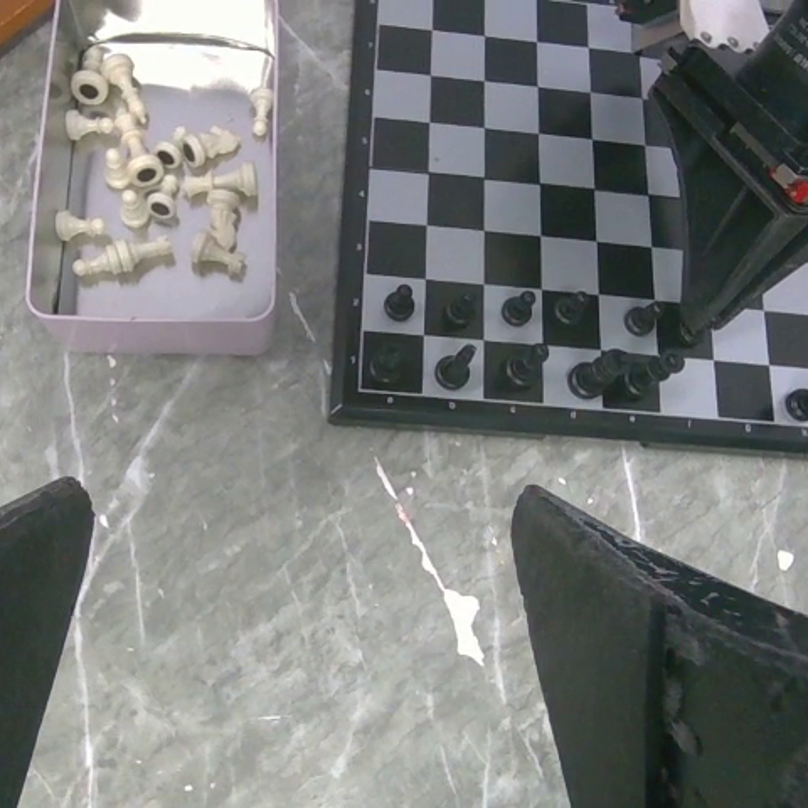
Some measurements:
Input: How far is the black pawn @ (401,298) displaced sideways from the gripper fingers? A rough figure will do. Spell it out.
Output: right four centimetres
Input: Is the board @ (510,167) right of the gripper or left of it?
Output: right
